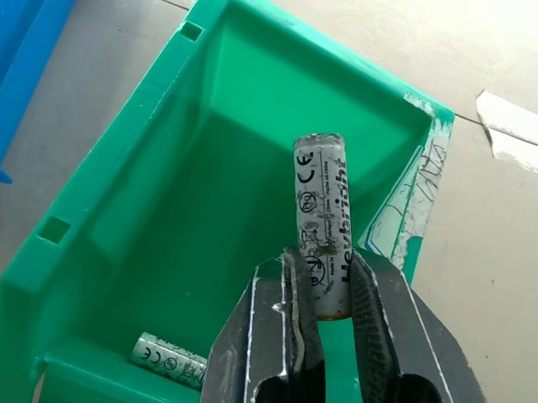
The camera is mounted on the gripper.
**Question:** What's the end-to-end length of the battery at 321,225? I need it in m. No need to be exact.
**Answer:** Approx. 0.05 metres.

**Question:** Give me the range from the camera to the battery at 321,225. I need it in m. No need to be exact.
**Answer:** Approx. 0.10 metres.

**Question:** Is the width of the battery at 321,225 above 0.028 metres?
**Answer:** No.

